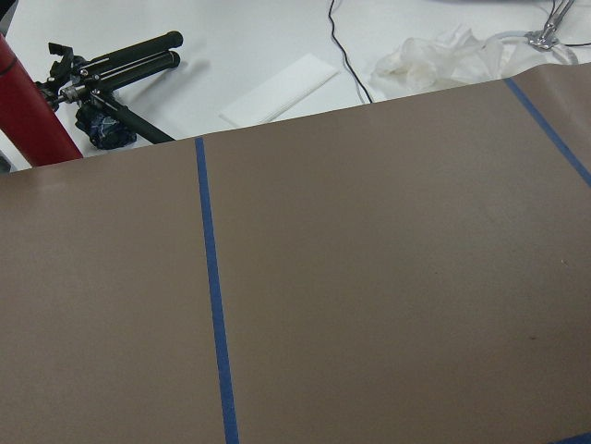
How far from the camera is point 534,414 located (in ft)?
1.08

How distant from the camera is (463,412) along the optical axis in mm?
334

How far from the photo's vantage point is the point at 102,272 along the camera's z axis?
1.395ft

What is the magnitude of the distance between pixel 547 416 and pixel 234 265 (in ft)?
0.95

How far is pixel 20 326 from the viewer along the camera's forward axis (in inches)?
15.67

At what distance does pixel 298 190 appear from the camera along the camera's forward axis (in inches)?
18.46

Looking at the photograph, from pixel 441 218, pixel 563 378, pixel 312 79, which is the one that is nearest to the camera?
pixel 563 378

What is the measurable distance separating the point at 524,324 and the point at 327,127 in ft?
0.98

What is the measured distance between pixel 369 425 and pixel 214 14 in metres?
0.84

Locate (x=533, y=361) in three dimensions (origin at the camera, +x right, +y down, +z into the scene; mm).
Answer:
(195, 112, 352)

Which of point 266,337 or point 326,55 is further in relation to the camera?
point 326,55

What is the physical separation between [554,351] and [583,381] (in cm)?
2.8

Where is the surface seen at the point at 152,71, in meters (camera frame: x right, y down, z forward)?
(-0.241, -0.257, 0.723)

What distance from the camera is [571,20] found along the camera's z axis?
0.79m

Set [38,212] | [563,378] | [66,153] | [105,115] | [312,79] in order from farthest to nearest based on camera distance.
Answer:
[312,79]
[105,115]
[66,153]
[38,212]
[563,378]

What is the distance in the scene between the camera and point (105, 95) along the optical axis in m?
0.64

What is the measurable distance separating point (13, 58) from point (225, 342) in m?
0.39

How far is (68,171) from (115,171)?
5.8cm

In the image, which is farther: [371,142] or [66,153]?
[66,153]

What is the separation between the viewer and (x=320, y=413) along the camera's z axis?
0.34 metres

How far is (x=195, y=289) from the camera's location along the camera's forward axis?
16.08 inches

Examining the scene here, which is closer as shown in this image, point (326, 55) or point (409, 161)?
point (409, 161)

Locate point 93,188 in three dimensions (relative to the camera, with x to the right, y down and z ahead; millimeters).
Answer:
(-230, -41, 488)
